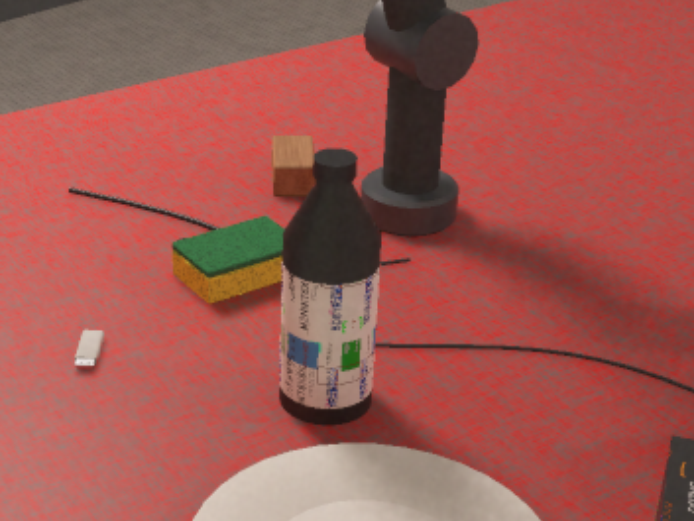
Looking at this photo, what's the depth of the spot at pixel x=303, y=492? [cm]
roughly 95.4 centimeters
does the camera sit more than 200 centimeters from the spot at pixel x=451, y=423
no
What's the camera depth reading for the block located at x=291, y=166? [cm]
roughly 134.8 centimeters
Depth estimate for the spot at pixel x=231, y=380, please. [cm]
roughly 108.3 centimeters
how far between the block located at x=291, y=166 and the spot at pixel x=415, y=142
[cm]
roughly 13.7 centimeters
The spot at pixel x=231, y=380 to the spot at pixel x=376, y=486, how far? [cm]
roughly 17.2 centimeters
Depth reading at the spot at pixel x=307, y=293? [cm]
roughly 98.7 centimeters
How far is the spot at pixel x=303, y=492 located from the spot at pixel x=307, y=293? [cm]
roughly 13.8 centimeters
